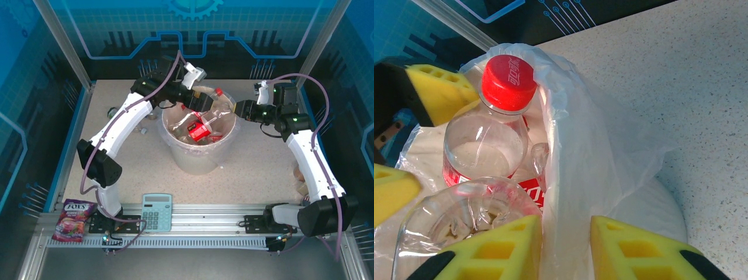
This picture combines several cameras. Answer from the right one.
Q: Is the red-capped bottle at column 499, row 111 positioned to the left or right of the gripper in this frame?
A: Easy: left.
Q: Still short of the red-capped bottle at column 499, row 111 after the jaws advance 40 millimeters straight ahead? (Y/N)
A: Y
